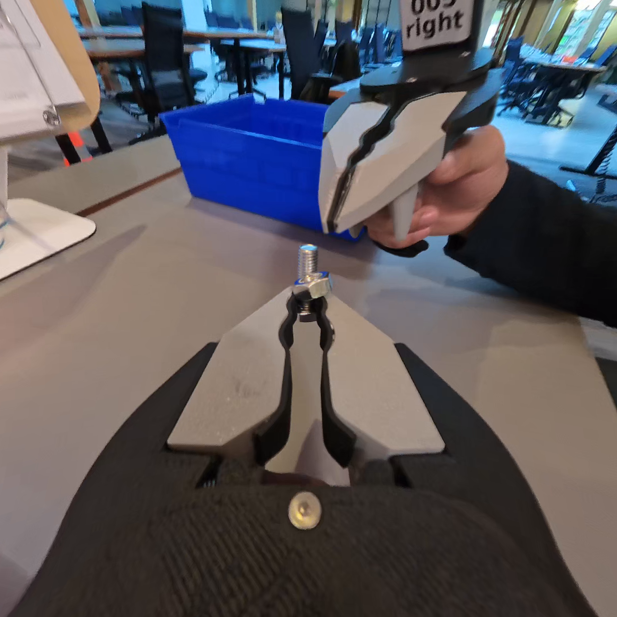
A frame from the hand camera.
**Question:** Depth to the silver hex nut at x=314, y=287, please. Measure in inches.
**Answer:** 4.8 in

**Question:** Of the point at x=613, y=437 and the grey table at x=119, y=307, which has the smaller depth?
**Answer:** the point at x=613, y=437

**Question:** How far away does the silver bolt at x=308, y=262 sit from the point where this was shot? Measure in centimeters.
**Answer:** 12.5 cm

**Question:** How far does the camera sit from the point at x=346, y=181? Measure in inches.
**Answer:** 4.7 in

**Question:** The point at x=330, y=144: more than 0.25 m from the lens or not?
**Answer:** no

